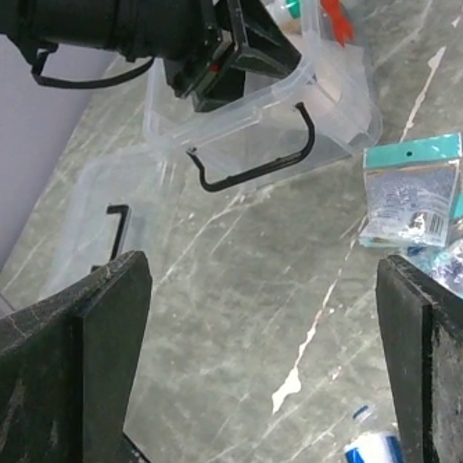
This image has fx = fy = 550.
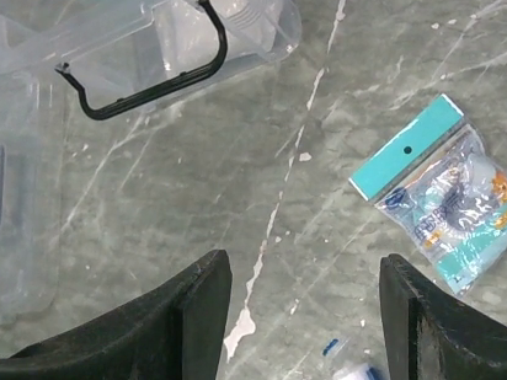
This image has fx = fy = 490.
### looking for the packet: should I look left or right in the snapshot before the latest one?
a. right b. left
a.

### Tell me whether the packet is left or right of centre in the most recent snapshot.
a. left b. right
b.

